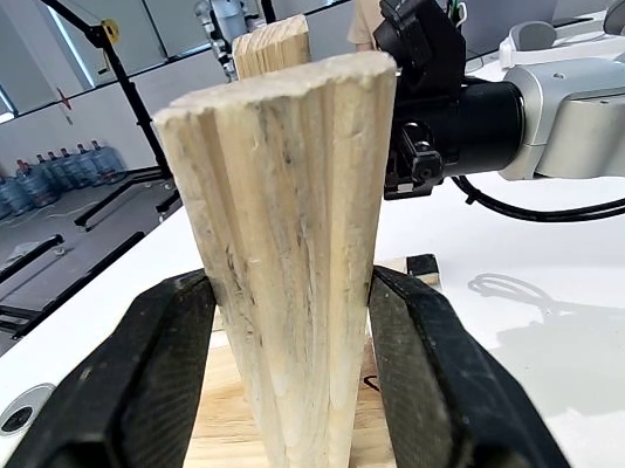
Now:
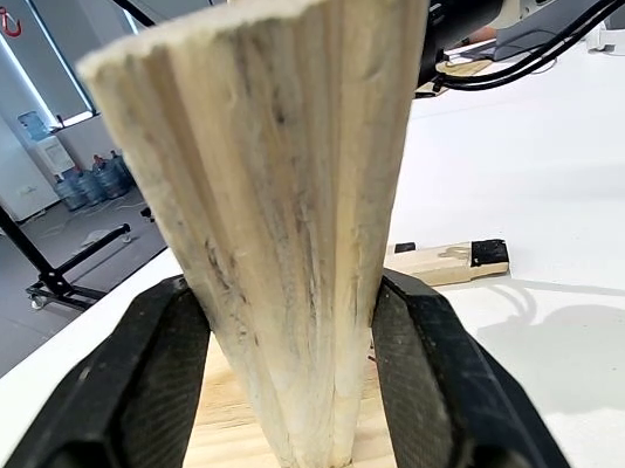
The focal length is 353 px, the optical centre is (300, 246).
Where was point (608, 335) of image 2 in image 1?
[521, 337]
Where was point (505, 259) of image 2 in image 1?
[435, 270]
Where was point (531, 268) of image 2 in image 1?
[457, 278]
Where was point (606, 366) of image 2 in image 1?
[520, 367]
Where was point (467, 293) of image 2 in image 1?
hidden
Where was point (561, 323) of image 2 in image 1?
[483, 329]
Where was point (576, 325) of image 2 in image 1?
[495, 330]
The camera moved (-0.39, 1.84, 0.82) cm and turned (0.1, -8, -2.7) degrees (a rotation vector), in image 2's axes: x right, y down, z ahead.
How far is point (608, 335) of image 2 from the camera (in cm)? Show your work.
Match in image 1: (521, 337)
Lens distortion: small
Without the rotation = (521, 337) rotated by (-0.1, 8, 2.7) degrees = (592, 360)
Parallax in y = 360 - 335 = 25 px
Pixels from centre = 360 - 246 = 114 px
Depth = (focal length × move down - pixels from centre × move ahead) / parallax = (353 × 1.84 - 114 × 0.82) / 25 = (649.52 - 93.48) / 25 = 556.04 / 25 = 22.2 cm
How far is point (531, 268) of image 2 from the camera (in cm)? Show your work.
Match in image 1: (457, 278)
Lens distortion: small
Without the rotation = (457, 278) rotated by (-0.1, 8, 2.7) degrees = (519, 290)
Parallax in y = 290 - 268 = 22 px
Pixels from centre = 290 - 246 = 44 px
Depth = (focal length × move down - pixels from centre × move ahead) / parallax = (353 × 1.84 - 44 × 0.82) / 22 = (649.52 - 36.08) / 22 = 613.44 / 22 = 27.9 cm
